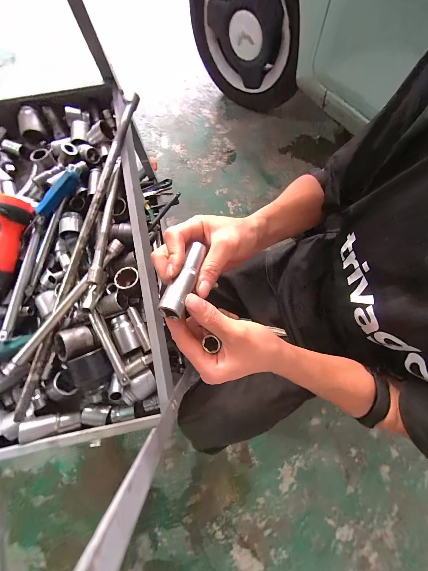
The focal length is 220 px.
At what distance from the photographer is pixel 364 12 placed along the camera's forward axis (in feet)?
1.829

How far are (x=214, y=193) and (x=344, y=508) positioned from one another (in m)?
1.239

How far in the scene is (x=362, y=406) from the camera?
0.281m

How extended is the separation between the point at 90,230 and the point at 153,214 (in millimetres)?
390

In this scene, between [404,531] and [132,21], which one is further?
[404,531]

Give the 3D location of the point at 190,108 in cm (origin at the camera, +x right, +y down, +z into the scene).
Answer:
(-11.2, -83.3, 103.8)

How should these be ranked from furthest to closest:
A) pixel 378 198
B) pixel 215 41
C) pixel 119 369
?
pixel 215 41 → pixel 119 369 → pixel 378 198

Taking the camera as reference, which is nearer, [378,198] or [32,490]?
[378,198]

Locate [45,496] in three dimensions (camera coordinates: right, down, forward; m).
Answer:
(-0.553, 0.691, 0.725)

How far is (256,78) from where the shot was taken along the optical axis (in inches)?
34.72

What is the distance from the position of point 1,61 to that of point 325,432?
7.608 feet

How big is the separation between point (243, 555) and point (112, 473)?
507 millimetres

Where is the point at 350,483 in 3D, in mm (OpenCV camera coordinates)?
(454, 658, 736)

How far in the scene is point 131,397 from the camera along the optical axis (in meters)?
0.351

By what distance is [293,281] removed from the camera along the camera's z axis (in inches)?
18.54

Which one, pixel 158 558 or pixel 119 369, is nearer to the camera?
pixel 119 369

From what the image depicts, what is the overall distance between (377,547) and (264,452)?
445 millimetres

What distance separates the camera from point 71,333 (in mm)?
349

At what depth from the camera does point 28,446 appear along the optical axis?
32.5 cm

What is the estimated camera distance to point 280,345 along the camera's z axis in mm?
224

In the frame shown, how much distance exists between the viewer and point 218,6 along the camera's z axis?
724 mm

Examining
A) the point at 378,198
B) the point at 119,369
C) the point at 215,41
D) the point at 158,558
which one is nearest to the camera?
the point at 378,198

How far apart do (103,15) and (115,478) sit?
143.5cm
